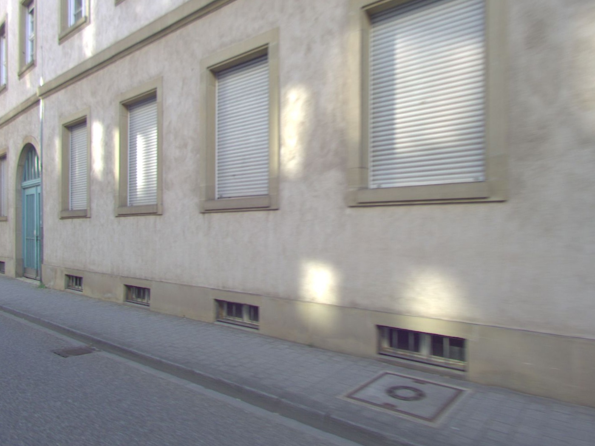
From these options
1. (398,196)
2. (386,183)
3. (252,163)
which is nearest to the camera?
(398,196)

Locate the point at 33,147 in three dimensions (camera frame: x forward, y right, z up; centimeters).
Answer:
(1235, -778, 216)

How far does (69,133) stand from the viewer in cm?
1030

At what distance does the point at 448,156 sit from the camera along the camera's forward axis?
445 centimetres

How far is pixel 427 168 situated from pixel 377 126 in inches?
31.0

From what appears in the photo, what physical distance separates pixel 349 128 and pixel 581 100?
7.30 feet

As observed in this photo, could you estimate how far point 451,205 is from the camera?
4249 mm

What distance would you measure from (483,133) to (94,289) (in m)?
8.12

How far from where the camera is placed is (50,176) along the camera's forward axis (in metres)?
10.6

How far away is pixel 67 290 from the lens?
9920 millimetres

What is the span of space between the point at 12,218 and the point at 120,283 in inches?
296

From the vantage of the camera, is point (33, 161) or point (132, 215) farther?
point (33, 161)

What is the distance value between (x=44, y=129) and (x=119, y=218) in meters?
4.52

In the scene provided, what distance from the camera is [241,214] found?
6.11 meters

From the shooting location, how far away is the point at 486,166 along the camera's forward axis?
166 inches

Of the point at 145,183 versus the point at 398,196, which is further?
the point at 145,183

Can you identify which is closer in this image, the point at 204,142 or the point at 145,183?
the point at 204,142

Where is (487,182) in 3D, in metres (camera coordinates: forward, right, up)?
(3.99, 1.77, 0.37)

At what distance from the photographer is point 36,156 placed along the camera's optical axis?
1142 centimetres

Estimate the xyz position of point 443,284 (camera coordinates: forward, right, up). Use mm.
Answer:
(4259, 1465, -598)

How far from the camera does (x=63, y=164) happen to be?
401 inches

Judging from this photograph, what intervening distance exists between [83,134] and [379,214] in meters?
7.96

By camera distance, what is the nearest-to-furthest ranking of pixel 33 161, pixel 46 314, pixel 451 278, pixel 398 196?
pixel 451 278, pixel 398 196, pixel 46 314, pixel 33 161
